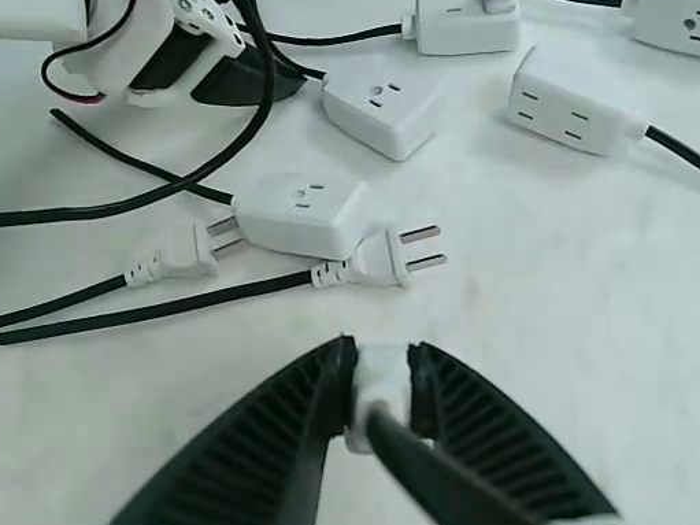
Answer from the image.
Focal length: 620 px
The span of the plug near <386, 110> from edge to edge is 0.035 m.
The object referred to as the plug near <386, 110> is roughly 0.052 m long.
